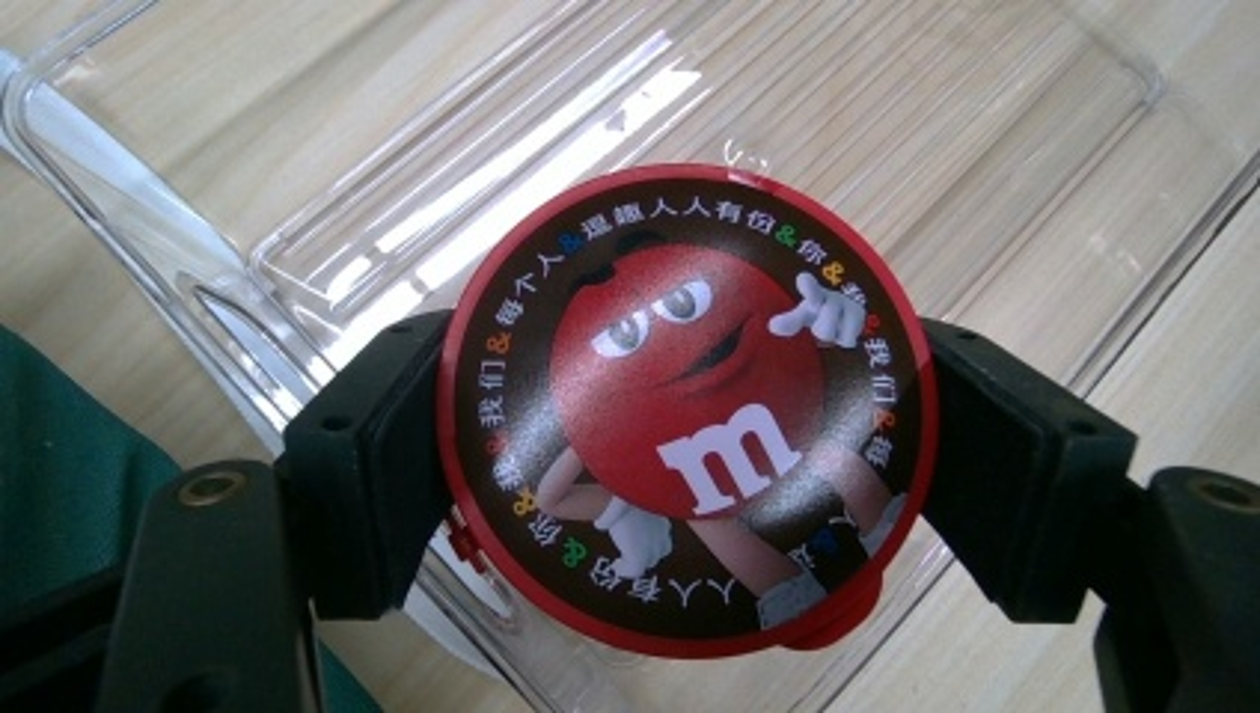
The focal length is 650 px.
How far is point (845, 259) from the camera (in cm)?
8.3
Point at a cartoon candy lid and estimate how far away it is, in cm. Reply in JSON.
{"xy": [687, 387], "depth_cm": 7.8}
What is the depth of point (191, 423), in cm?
16.6
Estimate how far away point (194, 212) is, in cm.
17.8
